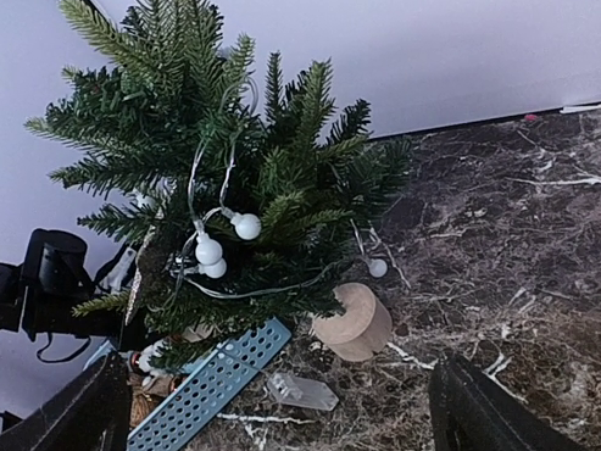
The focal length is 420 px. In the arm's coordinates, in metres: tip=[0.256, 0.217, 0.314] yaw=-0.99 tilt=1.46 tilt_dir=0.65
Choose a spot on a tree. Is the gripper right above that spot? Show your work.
Tree: pixel (229, 170)
Spot straight below the gripper: below the picture
Gap right in the picture: about -0.043 m
Gap up in the picture: about 0.150 m
Picture right, in the arm's axes = (cos(yaw), sin(yaw)) = (cos(-0.99), sin(-0.99)) = (0.549, -0.836)
Picture up, in the arm's axes = (-sin(yaw), cos(yaw)) = (0.836, 0.549)
Move = gap right * picture right + gap up * picture up = -0.043 * (0.549, -0.836) + 0.150 * (0.836, 0.549) = (0.102, 0.118) m
Goal = tip + move = (0.256, 0.217) + (0.102, 0.118) = (0.358, 0.335) m
Distance to move = sqrt(0.102^2 + 0.118^2) = 0.156 m
Lined up (within 0.02 m)? 0.156 >= 0.02, so no
